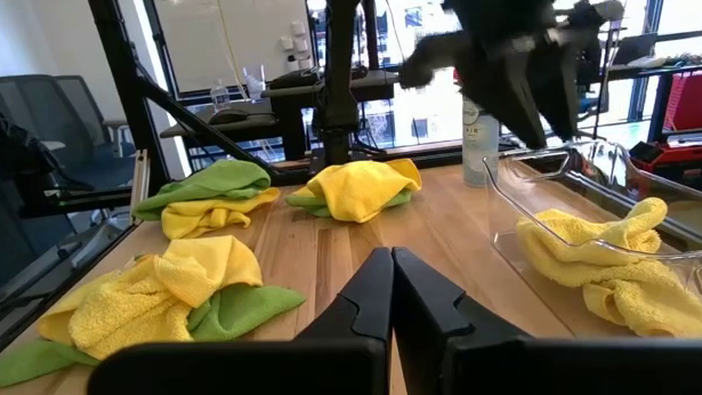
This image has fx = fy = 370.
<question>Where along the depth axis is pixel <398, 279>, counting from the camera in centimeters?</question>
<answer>~9 centimeters</answer>
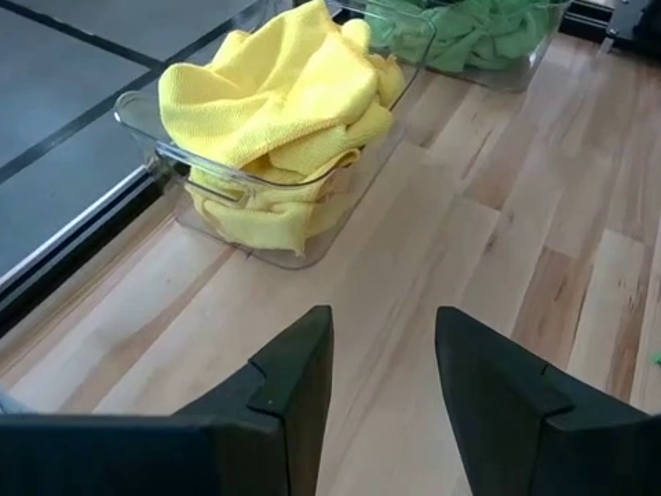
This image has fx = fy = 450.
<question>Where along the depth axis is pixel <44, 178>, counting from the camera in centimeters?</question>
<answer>~167 centimeters</answer>
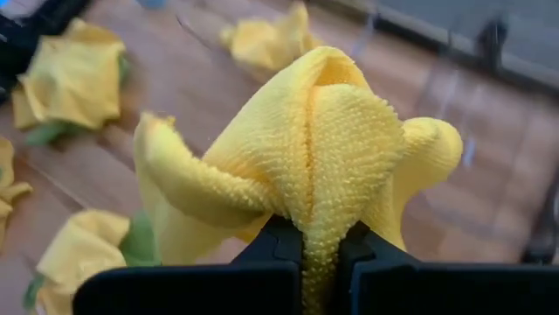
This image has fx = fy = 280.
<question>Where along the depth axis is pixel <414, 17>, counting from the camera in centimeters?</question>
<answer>~47 centimeters</answer>
